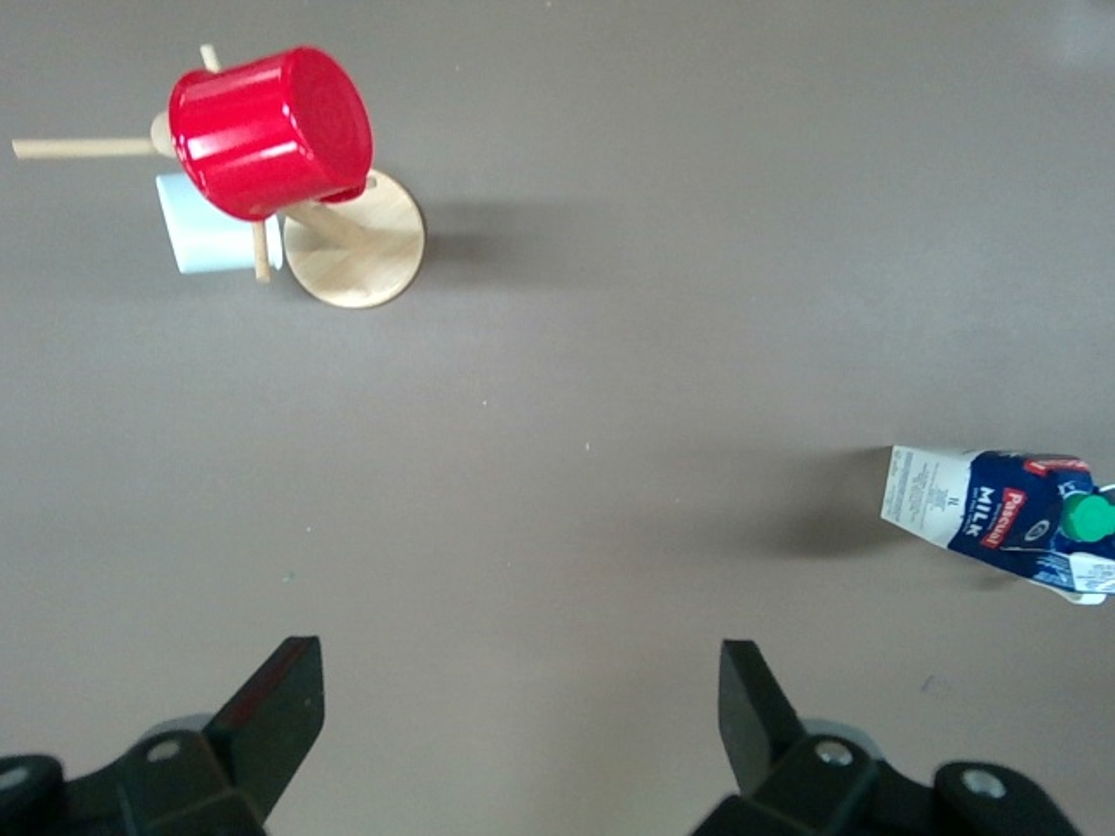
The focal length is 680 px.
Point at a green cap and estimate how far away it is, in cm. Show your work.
Pixel: (1089, 514)
Edge pixels: (1087, 495), (1087, 540)
Apparent size = 540 - 495 = 45 px
Physical size ≈ 3.0 cm
Depth = focal length * physical size / apparent size = 680 * 3.0 / 45 = 45.3 cm
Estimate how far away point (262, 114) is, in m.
0.304
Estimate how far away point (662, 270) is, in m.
0.613
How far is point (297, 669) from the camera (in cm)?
13.7
